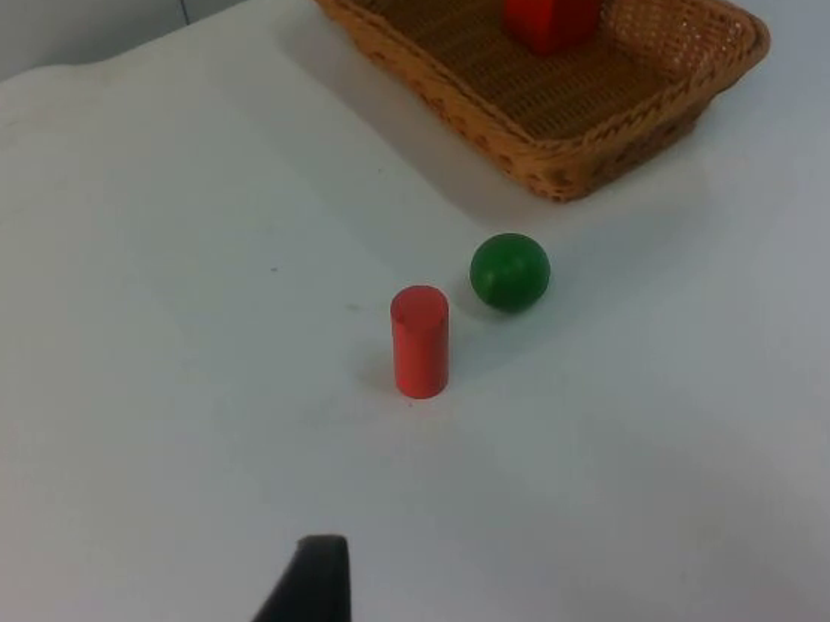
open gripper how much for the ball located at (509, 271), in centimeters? 4.4 centimeters
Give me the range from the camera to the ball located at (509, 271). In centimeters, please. 50.6 centimeters
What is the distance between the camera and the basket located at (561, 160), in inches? 20.5 inches
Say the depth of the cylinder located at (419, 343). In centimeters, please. 46.1 centimeters
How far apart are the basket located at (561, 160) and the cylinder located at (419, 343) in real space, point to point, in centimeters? 14.6 centimeters
